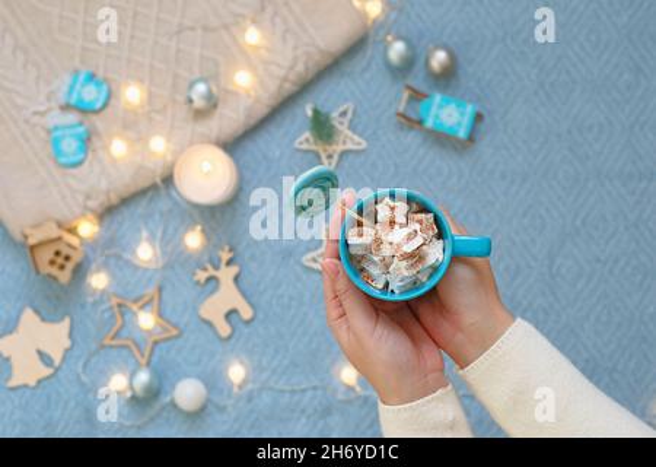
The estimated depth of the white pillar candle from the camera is 1.25m.
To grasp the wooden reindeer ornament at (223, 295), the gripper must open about 0.04m.
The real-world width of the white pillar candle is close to 0.07m.
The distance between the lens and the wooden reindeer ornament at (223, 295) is 1.27m.
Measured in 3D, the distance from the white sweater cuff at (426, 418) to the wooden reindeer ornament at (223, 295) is 0.35m.
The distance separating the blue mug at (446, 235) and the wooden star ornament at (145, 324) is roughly 0.45m.
